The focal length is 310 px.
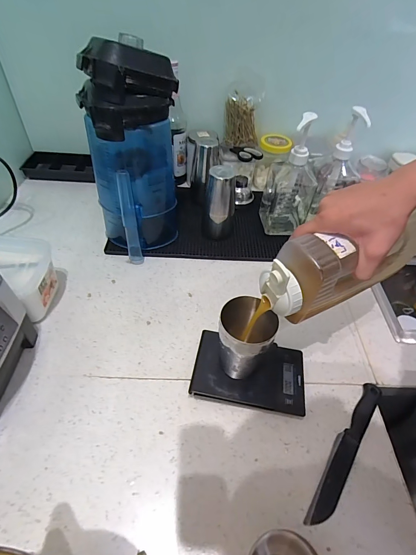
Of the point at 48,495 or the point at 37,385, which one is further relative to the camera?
the point at 37,385

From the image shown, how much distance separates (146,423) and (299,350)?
30.0 cm

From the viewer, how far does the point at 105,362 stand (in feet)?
1.789

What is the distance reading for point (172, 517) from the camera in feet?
1.329

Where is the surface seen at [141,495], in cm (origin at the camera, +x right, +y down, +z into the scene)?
(-9.0, 29.7, 42.0)

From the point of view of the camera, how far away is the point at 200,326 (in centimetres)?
60.9

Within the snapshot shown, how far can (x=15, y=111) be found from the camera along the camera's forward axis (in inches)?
33.54

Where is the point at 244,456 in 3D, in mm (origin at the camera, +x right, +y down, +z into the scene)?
(55, 267, 461)

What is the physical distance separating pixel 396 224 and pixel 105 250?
0.579 m

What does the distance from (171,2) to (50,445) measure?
0.793 metres

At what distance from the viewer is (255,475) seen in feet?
1.460

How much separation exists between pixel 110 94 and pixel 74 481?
1.870ft

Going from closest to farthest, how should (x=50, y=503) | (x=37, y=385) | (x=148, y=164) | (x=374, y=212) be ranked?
(x=374, y=212) → (x=50, y=503) → (x=37, y=385) → (x=148, y=164)

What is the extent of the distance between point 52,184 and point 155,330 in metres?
0.576

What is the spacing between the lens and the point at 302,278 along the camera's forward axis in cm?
39.0

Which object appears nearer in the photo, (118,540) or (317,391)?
(118,540)

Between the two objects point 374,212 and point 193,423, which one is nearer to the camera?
point 374,212

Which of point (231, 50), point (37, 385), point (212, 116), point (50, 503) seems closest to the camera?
point (50, 503)

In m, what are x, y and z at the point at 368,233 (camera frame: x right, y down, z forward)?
(0.192, -0.052, 0.371)

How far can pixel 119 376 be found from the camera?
531 millimetres

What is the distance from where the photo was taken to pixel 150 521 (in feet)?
1.319

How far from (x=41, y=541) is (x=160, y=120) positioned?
0.640 meters

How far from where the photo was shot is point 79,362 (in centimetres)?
54.0
